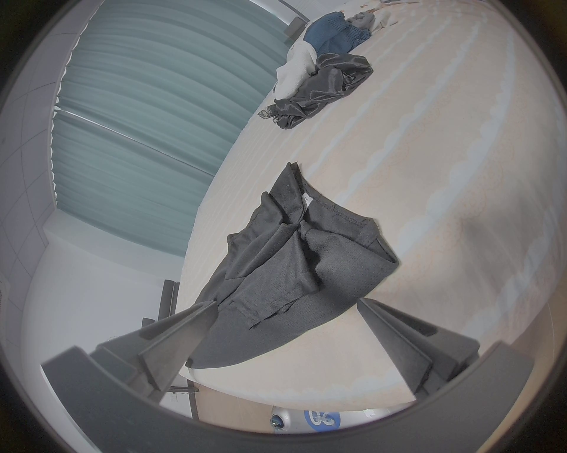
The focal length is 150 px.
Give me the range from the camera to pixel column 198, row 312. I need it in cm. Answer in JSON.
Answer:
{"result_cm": 7.1}
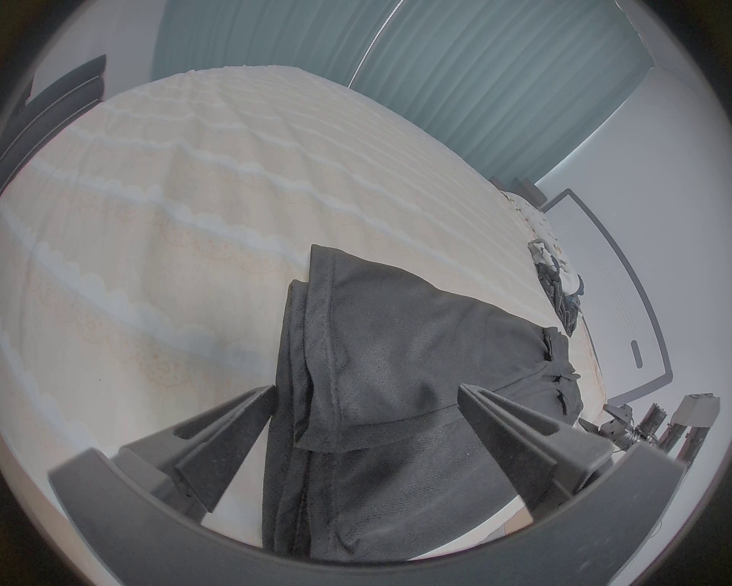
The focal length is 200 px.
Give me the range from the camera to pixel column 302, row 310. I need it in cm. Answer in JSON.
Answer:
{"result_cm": 11.1}
